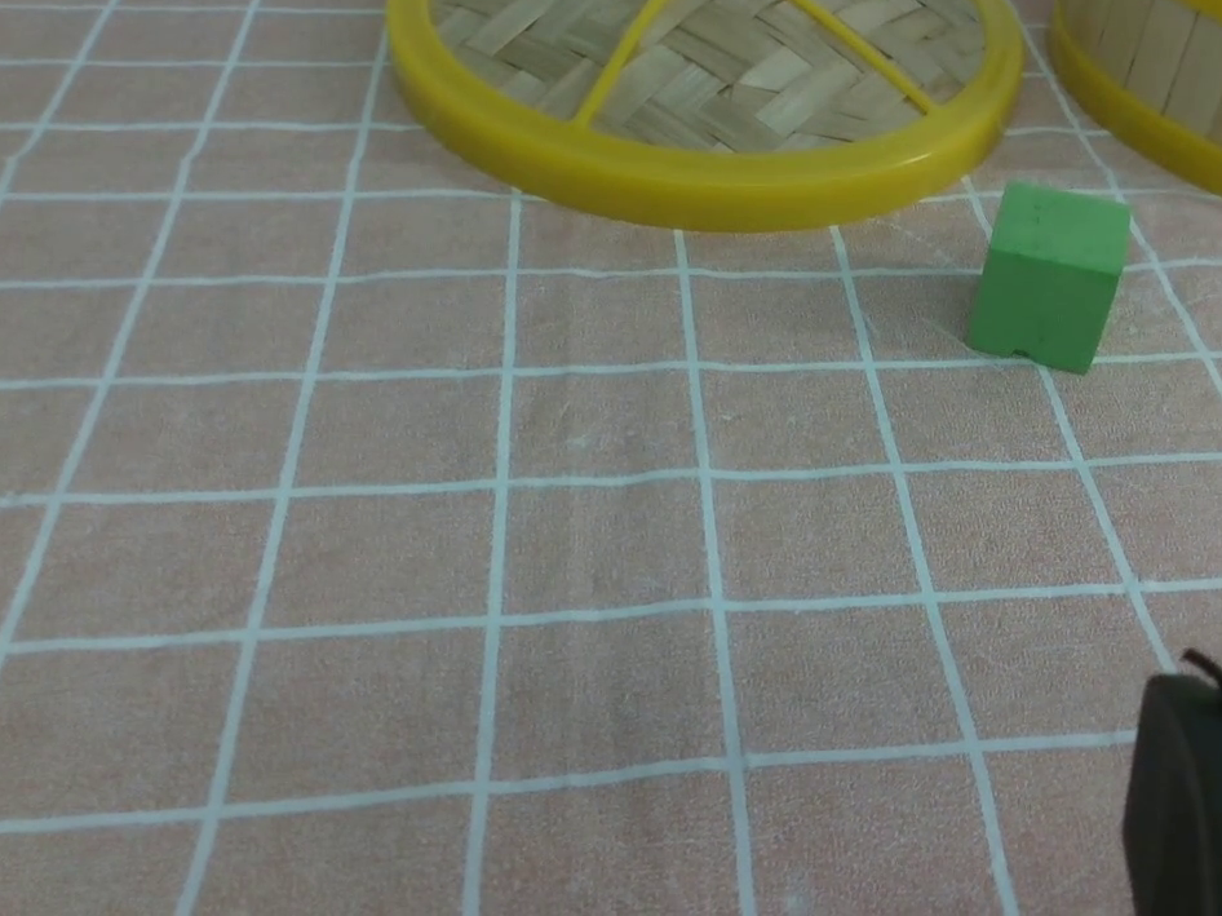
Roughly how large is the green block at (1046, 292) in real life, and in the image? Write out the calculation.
Actual span ≈ 4.6 cm
Edges: (1032, 359), (1069, 192)
Apparent span = √((1069 - 1032)² + (359 - 192)²) = 171 px
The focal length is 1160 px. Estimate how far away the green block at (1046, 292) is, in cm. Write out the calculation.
Distance = focal length · actual span / apparent span = 1160 · 4.6 / 171 = 31.2 cm
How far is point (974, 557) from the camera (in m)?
0.274
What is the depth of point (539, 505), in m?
0.273
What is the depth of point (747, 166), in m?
0.350
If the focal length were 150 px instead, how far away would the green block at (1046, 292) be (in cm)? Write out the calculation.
Distance = focal length · actual span / apparent span = 150 · 4.6 / 171 = 4.0 cm
